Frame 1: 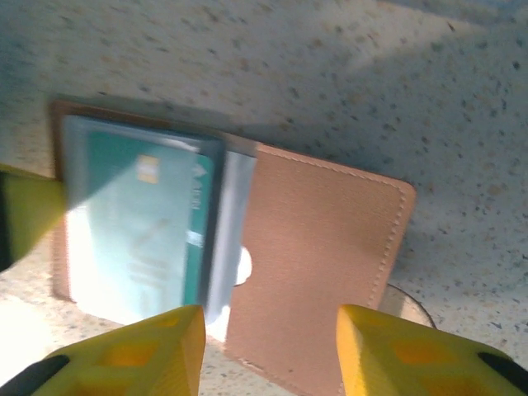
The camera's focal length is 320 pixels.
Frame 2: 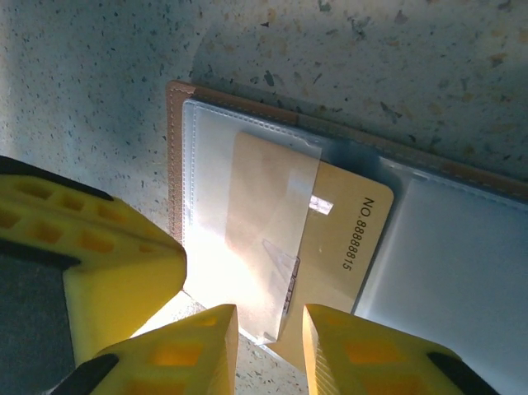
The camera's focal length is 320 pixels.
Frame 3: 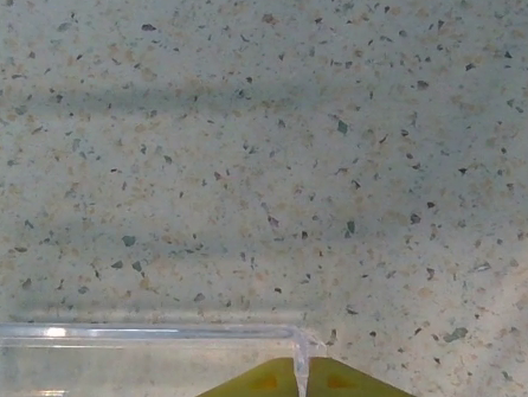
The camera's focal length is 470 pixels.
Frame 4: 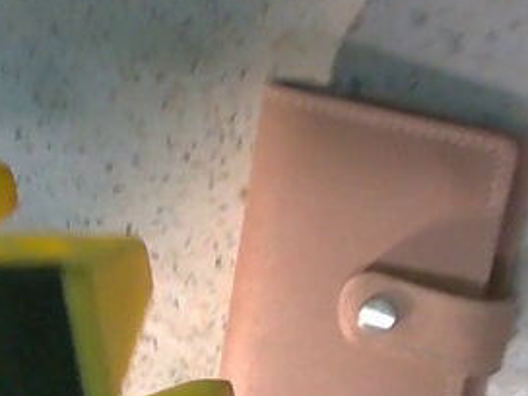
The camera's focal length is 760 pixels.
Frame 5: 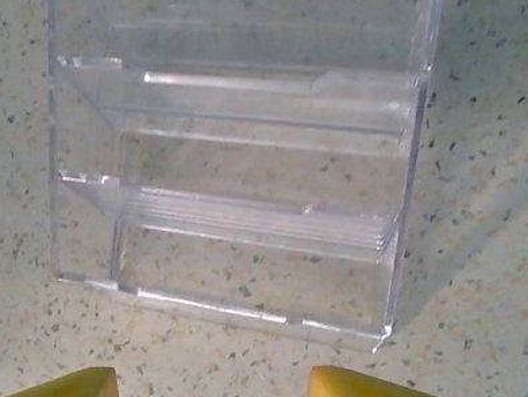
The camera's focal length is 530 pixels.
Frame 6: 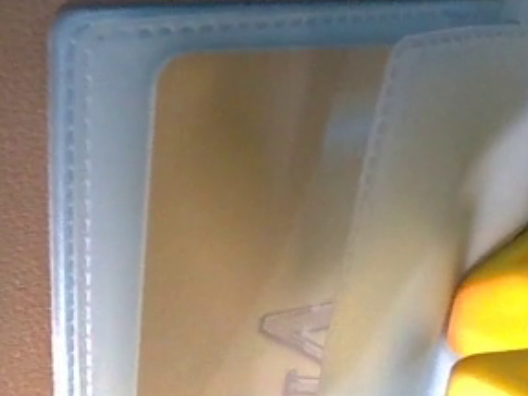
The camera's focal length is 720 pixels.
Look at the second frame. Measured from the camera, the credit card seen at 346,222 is 94mm away.
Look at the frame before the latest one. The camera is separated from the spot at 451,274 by 184mm.
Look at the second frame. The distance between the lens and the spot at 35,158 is 247mm.
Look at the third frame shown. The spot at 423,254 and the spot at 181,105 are 91mm apart.
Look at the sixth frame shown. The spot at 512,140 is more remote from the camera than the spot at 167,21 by 38mm.
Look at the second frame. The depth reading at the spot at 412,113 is 83mm.
